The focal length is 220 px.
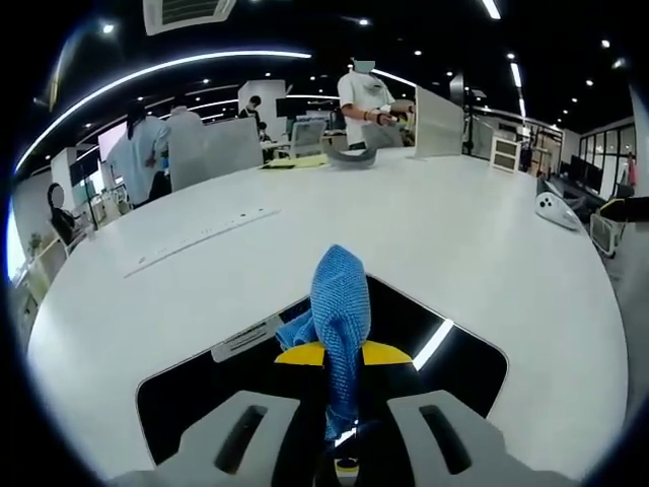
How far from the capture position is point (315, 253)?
23.9cm

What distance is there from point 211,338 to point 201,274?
0.326 ft

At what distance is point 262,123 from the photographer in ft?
12.536

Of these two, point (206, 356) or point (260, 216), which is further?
point (260, 216)

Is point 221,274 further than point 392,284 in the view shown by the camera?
Yes

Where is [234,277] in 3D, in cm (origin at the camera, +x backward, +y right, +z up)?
(-20.4, -10.6, -3.1)

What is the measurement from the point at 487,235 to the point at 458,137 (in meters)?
1.345

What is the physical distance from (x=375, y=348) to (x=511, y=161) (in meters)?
1.354

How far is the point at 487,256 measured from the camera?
217 mm

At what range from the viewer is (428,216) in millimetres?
317

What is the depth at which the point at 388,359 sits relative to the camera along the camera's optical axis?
0.271ft

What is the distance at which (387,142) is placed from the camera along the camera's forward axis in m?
1.418

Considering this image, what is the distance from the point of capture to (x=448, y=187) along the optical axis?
47.5 centimetres

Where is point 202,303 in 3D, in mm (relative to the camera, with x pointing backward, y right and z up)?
(-170, -128, -53)

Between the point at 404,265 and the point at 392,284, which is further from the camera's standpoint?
the point at 404,265

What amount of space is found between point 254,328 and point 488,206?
0.465 m

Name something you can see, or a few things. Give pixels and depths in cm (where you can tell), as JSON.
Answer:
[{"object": "mirror", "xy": [461, 365]}, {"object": "white table", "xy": [426, 233], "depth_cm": 26.7}, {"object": "long flat white strip", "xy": [198, 240], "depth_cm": 28.0}, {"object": "cleaning cloth", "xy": [339, 315], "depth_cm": 10.4}]

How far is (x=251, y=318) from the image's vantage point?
159 millimetres
